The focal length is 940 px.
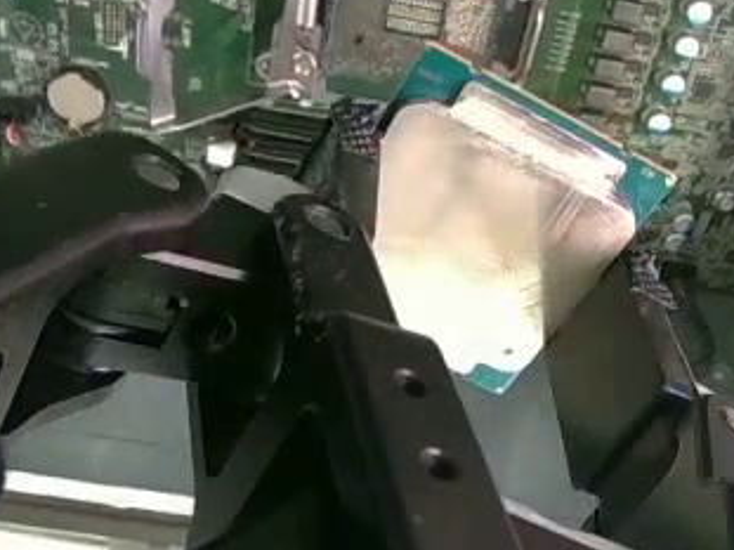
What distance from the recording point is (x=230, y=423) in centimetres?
10.8

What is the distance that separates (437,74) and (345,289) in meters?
0.047

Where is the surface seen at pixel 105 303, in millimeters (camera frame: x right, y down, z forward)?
(-28, 3, 102)

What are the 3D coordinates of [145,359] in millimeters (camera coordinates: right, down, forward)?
(-24, 9, 104)

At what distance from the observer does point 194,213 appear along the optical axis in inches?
4.12

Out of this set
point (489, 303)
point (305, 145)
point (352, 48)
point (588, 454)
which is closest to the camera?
point (588, 454)

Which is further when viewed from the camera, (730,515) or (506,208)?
(506,208)

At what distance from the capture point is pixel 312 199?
0.119 meters

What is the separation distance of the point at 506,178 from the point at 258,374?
0.172ft

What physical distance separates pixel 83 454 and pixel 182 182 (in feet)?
0.547

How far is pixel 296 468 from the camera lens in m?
0.092

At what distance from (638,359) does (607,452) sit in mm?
14

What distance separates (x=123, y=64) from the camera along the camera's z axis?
0.335 meters

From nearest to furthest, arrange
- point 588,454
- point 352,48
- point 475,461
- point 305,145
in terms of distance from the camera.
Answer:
1. point 475,461
2. point 588,454
3. point 352,48
4. point 305,145

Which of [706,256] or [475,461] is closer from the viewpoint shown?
[475,461]

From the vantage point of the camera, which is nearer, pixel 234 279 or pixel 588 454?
pixel 234 279

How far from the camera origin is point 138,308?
10.4cm

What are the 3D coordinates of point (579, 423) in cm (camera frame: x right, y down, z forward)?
(3.2, 2.2, 13.9)

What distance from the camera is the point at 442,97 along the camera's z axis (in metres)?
0.136

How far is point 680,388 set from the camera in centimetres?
12.2

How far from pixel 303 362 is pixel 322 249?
1.8 centimetres

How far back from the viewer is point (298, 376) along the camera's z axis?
0.094 metres

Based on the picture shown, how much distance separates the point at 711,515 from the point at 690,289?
11.23 inches
